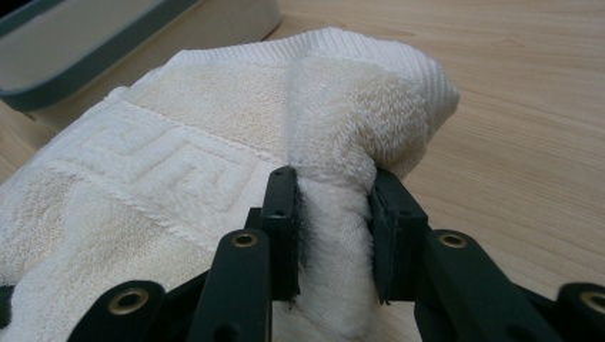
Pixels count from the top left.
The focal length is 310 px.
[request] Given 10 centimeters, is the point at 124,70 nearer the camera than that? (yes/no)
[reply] No.
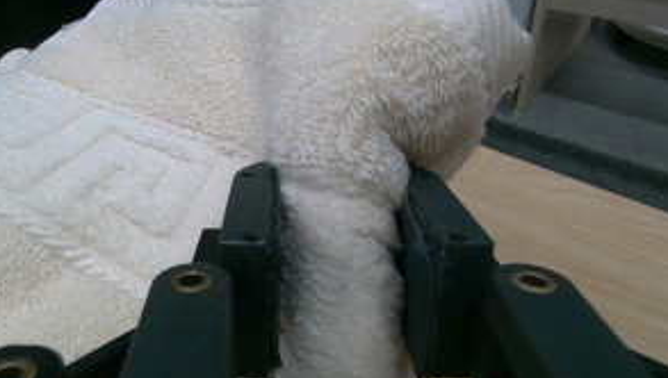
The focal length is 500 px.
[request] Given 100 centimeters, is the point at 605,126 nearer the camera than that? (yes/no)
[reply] No.
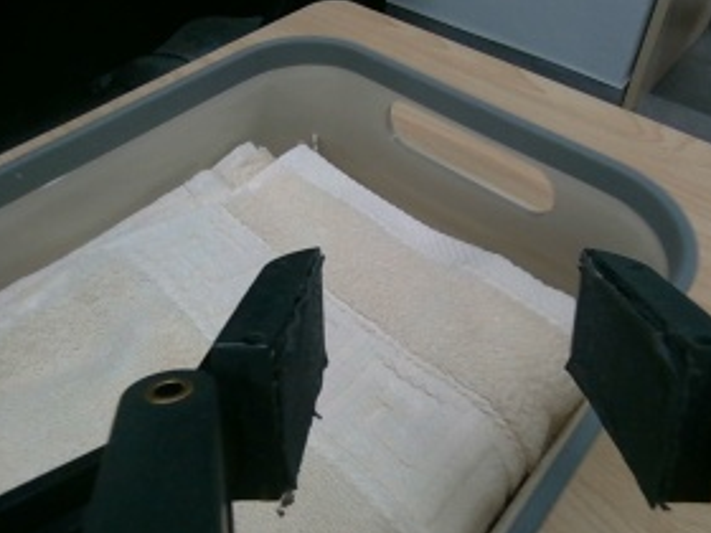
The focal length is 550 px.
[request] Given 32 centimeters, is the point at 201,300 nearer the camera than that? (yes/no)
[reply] Yes.
